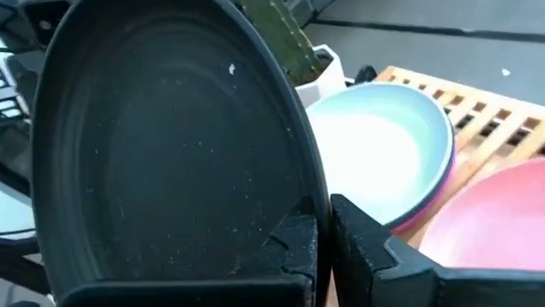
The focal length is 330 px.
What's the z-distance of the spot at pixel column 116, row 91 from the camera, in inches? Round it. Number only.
7
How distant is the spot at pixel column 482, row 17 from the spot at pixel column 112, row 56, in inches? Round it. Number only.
100
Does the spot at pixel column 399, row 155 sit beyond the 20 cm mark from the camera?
Yes
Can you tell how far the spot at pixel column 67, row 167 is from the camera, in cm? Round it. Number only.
19
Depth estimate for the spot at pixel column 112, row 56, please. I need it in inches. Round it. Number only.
7
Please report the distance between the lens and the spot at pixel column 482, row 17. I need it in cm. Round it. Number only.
206
